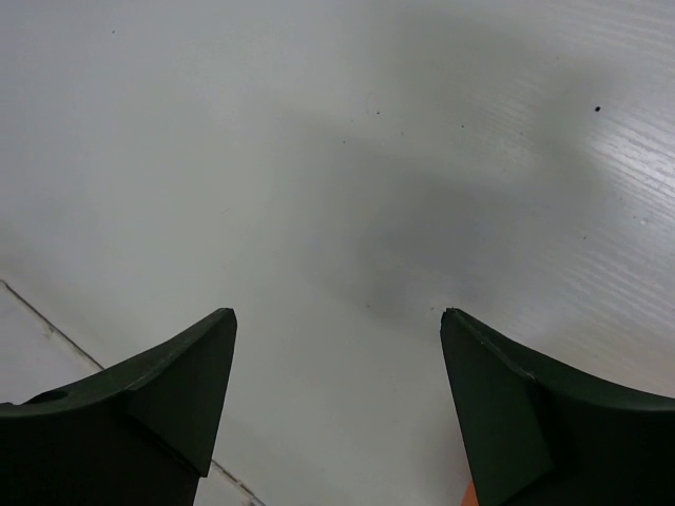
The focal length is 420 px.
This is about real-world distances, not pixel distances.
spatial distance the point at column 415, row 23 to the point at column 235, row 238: 18.1 cm.
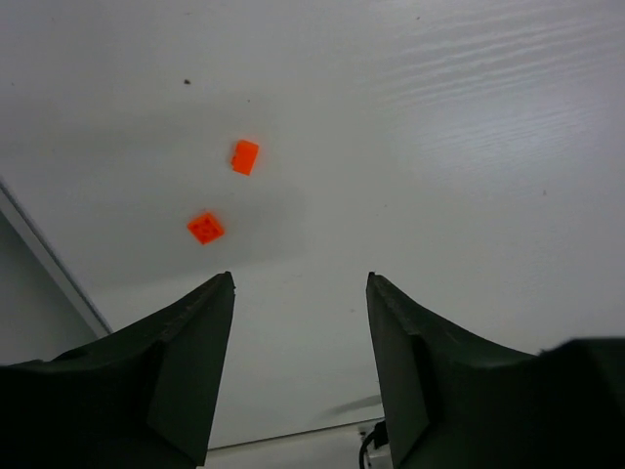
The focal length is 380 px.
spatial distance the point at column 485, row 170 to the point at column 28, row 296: 31.4 cm.
